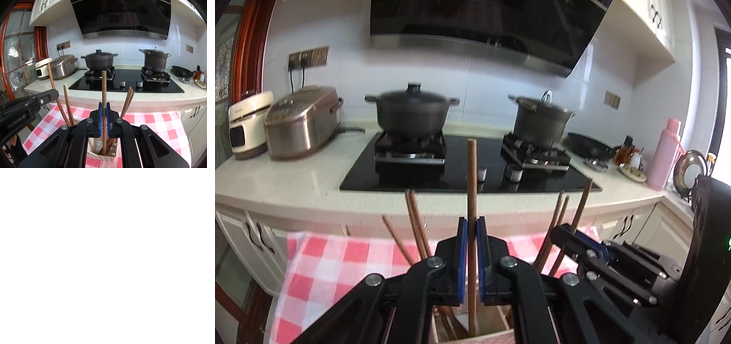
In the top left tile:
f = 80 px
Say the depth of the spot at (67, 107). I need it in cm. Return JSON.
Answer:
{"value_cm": 20.5}
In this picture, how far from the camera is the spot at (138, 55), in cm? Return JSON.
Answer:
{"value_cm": 78.0}
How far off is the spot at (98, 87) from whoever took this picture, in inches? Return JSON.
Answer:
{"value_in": 19.0}
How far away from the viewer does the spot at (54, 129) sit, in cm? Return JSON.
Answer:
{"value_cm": 31.1}
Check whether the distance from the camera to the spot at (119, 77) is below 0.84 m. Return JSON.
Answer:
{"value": true}
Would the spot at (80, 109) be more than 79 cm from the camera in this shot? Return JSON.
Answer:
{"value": false}
